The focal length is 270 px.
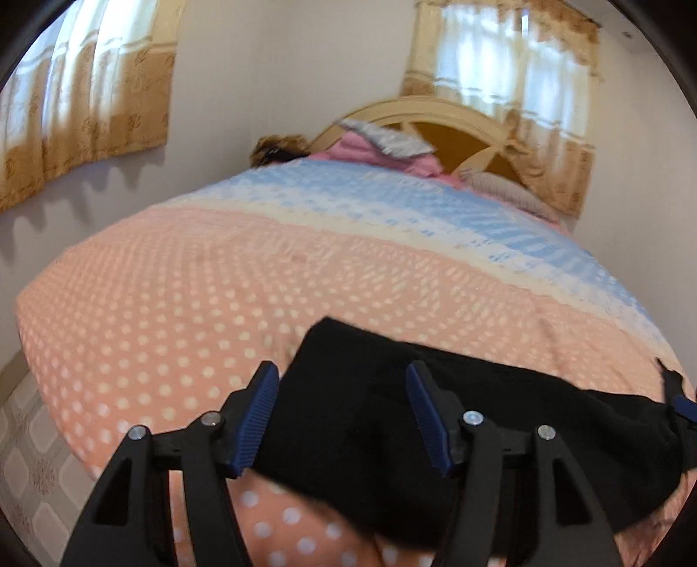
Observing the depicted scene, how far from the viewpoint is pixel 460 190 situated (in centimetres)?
107.4

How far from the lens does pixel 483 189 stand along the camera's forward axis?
1.245 meters

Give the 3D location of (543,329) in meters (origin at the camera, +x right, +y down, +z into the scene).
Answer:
(0.250, 0.038, 0.260)

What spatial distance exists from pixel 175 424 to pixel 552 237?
1167 millimetres

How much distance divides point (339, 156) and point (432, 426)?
52.32 inches

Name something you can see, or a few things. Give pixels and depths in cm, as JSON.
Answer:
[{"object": "blanket", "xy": [218, 284], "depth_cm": 24.7}, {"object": "gray cloth", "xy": [392, 140], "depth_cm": 112.1}, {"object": "round cream headboard", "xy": [436, 114], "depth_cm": 130.2}, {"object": "black pants", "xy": [385, 440], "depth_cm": 13.5}]

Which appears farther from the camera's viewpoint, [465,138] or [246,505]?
[465,138]

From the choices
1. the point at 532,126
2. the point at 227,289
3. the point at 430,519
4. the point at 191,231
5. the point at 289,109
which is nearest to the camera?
the point at 430,519

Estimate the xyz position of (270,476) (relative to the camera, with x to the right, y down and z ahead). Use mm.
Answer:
(-38, 96, 118)

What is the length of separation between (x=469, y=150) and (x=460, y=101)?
347 mm

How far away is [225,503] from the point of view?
44 mm

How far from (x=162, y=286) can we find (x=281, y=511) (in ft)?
0.755

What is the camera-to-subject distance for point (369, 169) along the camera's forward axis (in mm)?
1031

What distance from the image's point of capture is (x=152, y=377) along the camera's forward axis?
0.500 ft

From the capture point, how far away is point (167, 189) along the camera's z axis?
3.786 ft

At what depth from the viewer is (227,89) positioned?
1188 millimetres

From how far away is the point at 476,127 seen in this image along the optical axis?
126.6 centimetres

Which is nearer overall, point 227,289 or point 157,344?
point 157,344
